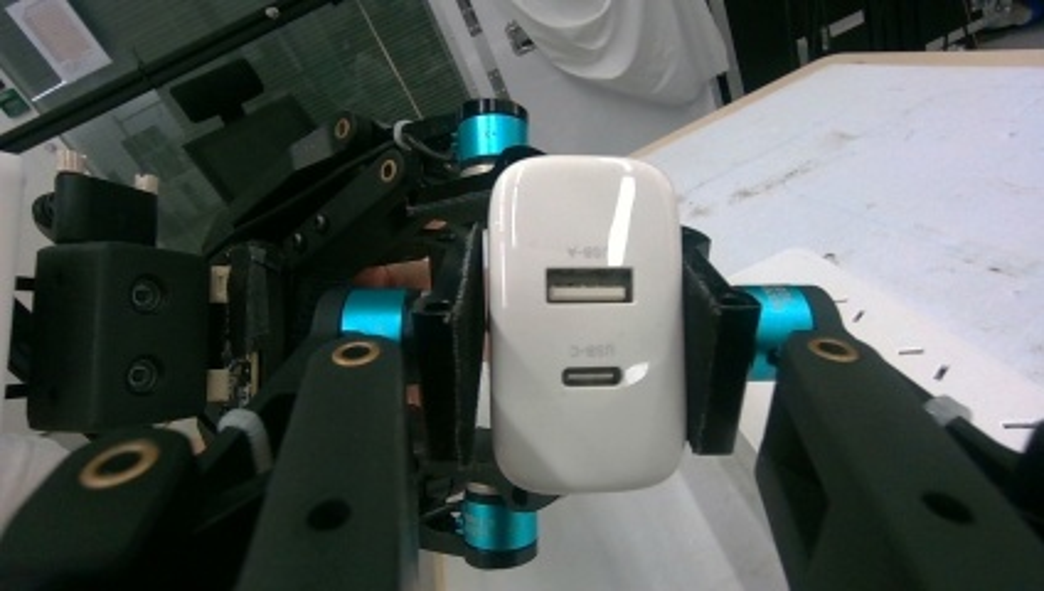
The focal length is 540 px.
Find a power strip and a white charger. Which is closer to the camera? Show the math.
Power strip: at (941, 363), depth ≈ 18.8 cm
White charger: at (584, 230), depth ≈ 9.2 cm
Depths: 9.2 < 18.8
Answer: white charger
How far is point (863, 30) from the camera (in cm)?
139.8
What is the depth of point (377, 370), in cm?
7.2
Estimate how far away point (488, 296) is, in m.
0.09
